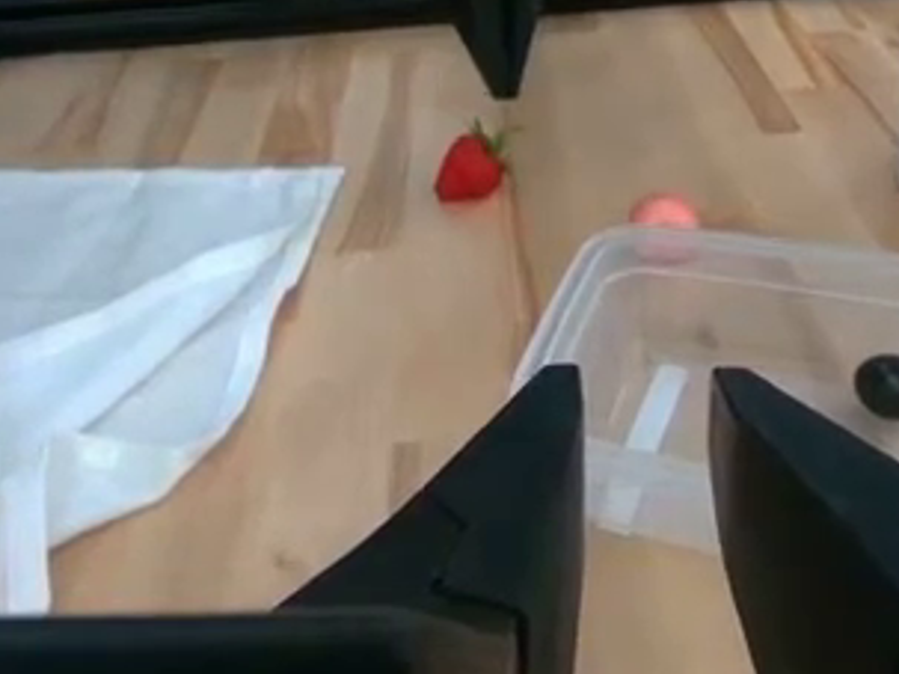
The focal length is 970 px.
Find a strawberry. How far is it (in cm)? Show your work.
Position in the image: (473, 161)
Endpoints: (440, 200), (499, 141)
Apparent size = √((499 − 440)² + (200 − 141)²) = 83 px
True size ≈ 4.3 cm
Depth = focal length × true size ÷ apparent size = 970 × 4.3 ÷ 83 = 50.3 cm
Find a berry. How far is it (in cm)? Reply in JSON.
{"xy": [888, 387], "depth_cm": 34.6}
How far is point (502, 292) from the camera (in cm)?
43.4
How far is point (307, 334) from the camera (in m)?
0.414
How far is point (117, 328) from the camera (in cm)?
39.4
